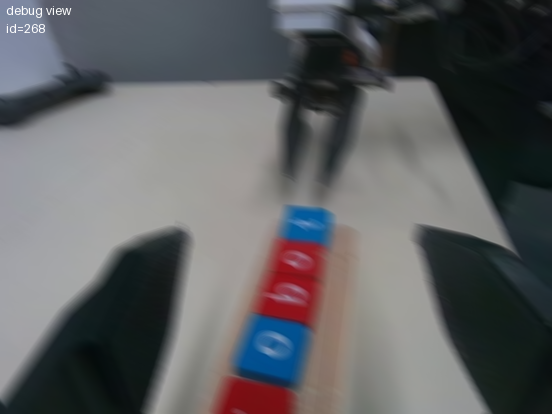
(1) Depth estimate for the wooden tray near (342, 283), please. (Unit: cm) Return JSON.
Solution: {"estimate_cm": 16}
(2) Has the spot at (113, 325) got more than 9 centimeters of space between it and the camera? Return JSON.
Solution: {"estimate": false}
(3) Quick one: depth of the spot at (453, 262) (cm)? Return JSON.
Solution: {"estimate_cm": 8}
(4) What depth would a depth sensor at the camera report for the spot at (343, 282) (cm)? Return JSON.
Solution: {"estimate_cm": 16}
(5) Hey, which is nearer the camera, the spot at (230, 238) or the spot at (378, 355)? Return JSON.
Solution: {"estimate": "spot at (378, 355)"}
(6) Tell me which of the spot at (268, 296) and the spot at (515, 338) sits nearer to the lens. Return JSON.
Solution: {"estimate": "spot at (515, 338)"}
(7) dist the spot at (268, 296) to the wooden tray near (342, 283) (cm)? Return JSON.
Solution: {"estimate_cm": 4}
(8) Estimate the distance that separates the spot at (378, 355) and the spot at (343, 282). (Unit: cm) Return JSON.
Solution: {"estimate_cm": 4}
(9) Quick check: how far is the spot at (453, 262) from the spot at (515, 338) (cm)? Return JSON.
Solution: {"estimate_cm": 2}
